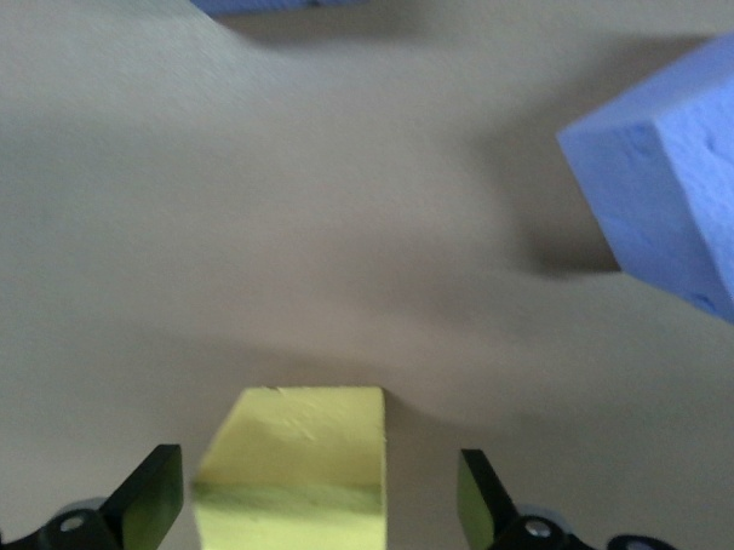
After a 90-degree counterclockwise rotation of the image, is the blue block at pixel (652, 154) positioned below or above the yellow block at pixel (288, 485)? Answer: above
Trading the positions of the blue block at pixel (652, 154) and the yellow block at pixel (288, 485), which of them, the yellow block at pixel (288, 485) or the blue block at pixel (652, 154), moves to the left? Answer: the blue block
